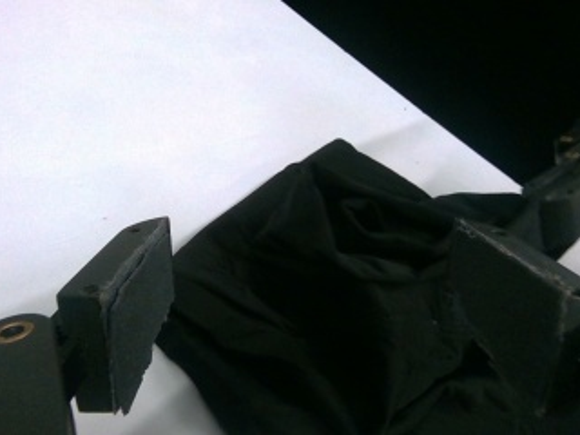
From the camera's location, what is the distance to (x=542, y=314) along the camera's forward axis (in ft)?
0.240

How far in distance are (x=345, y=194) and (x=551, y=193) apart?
0.107 meters

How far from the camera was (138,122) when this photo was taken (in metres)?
0.225

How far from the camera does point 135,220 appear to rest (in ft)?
0.581

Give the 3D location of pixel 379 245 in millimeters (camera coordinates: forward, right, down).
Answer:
(230, 52, 16)

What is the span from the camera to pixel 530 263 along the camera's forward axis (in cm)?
7.7

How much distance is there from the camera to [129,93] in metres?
0.239

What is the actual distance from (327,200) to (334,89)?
7.33 inches

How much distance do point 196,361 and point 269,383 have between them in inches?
1.08

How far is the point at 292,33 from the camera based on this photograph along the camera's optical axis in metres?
0.448

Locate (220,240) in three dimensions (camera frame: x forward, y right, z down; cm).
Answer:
(18.3, -3.3, 1.1)

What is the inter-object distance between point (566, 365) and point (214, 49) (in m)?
0.331

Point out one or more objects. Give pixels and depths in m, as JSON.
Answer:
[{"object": "white worktop", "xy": [57, 118], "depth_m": 0.198}, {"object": "rumpled black cloth", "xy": [327, 272], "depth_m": 0.193}]

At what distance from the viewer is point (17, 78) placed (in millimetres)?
205

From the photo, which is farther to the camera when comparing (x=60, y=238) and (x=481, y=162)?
(x=481, y=162)

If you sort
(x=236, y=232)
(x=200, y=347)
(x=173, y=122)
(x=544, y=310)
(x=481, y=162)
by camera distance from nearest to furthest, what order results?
(x=544, y=310), (x=200, y=347), (x=236, y=232), (x=173, y=122), (x=481, y=162)

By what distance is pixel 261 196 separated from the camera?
21.8 centimetres

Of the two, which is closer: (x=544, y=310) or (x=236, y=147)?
(x=544, y=310)
